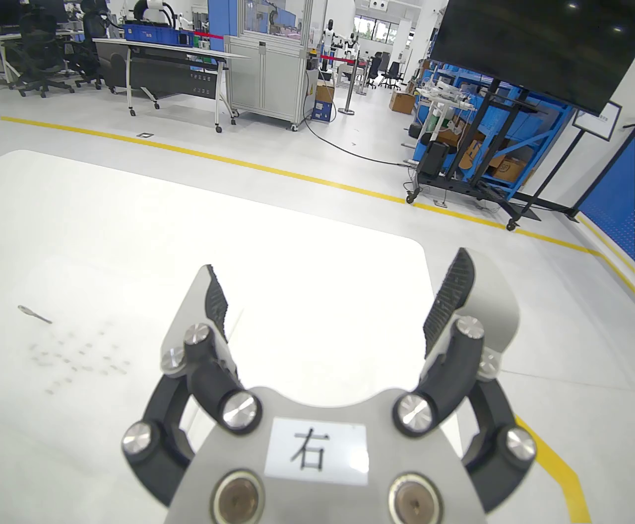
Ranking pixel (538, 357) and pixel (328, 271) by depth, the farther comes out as pixel (538, 357).
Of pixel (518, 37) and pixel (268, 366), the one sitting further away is pixel (518, 37).
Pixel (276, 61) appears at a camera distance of 2.790 m.
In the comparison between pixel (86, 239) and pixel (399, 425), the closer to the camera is pixel (399, 425).
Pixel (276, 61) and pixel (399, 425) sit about 3.629 m from each other.
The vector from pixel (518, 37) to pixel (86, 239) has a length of 2.445 m.
